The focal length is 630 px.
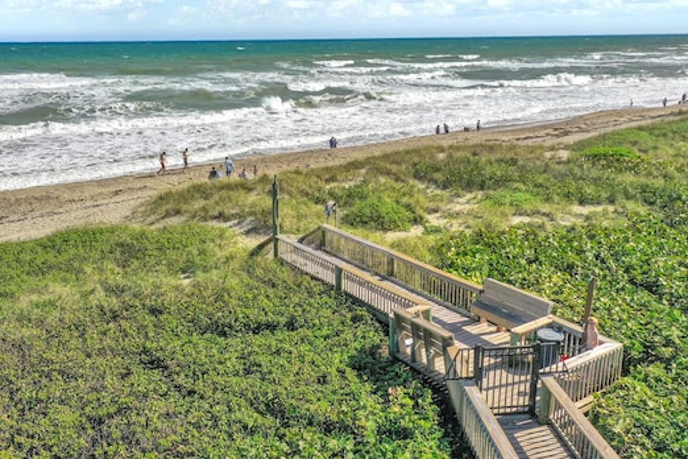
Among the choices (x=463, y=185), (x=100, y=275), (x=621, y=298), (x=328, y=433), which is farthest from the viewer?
(x=463, y=185)

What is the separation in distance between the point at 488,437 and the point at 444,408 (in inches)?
65.9

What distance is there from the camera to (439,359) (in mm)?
9579

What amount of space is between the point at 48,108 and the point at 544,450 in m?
48.3

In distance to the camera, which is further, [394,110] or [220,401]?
[394,110]

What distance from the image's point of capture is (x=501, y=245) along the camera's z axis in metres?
15.4

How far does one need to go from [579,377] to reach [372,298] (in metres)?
4.31

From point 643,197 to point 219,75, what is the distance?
206 ft

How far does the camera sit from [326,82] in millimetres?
69911

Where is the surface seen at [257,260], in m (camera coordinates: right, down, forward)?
(-2.06, 0.74, 14.99)

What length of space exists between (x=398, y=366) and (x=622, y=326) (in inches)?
155

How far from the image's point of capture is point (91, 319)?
11920mm

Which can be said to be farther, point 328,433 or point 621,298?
point 621,298

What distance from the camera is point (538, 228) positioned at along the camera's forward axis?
1749cm

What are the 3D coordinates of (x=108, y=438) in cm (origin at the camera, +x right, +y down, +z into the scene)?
(-309, 274, 824)

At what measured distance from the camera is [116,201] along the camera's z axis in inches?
954

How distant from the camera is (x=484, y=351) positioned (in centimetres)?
868

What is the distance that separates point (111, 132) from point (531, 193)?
29.7m

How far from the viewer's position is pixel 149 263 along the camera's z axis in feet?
50.8

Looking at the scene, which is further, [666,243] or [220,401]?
[666,243]

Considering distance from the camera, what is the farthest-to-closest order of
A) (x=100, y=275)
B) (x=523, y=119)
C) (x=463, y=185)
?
(x=523, y=119), (x=463, y=185), (x=100, y=275)

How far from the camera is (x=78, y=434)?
8.31 metres

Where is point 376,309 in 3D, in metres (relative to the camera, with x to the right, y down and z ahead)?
(0.61, 1.49, 11.79)
